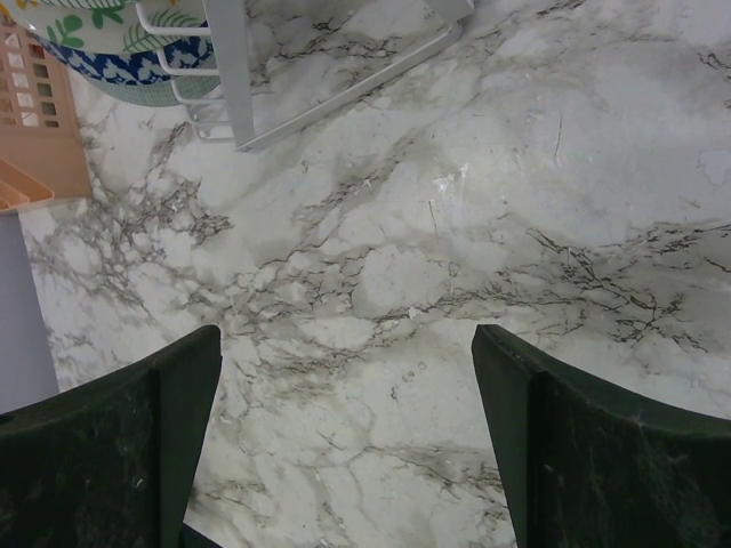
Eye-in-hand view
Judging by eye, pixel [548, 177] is 23cm from the camera.
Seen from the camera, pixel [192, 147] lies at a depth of 41cm.
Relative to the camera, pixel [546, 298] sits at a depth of 25cm.
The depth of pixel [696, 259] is 20cm.
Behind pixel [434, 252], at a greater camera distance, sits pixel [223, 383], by 17cm.
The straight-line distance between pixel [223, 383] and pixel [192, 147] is 23cm.
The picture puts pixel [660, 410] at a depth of 8cm.
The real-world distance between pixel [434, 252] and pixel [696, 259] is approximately 13cm.
